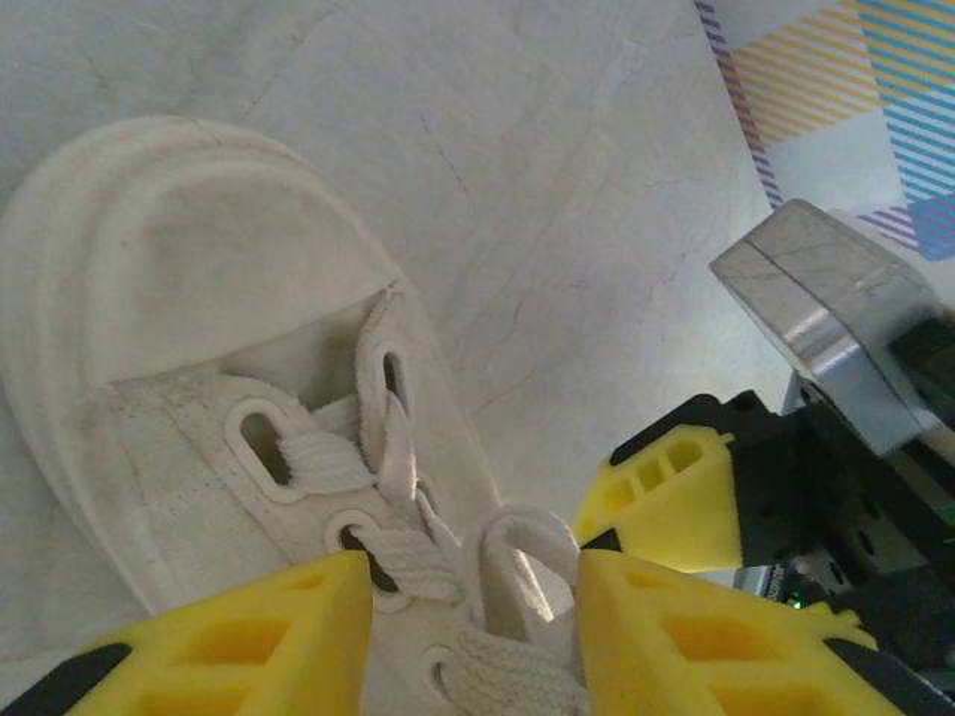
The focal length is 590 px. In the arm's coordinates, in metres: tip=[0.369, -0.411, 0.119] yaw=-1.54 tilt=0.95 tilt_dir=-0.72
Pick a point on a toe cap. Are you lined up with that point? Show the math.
Toe cap: at (179, 224)
Spot straight below the gripper: (235, 535)
Gap right in the image ~ -0.036 m
Gap up in the image ~ 0.063 m
Image right, in the arm's axes = (cos(yaw), sin(yaw)) = (cos(-1.54), sin(-1.54)) = (0.031, -1.000)
Image up, in the arm's axes = (-sin(yaw), cos(yaw)) = (1.000, 0.031)
Move = gap right * image right + gap up * image up = -0.036 * (0.031, -1.000) + 0.063 * (1.000, 0.031) = (0.062, 0.038) m
Target = tip + move = (0.369, -0.411) + (0.062, 0.038) = (0.431, -0.373) m
Distance to move = sqrt(0.062**2 + 0.038**2) = 0.073 m
Lined up (within 0.02 m)? 0.073 >= 0.02, so no
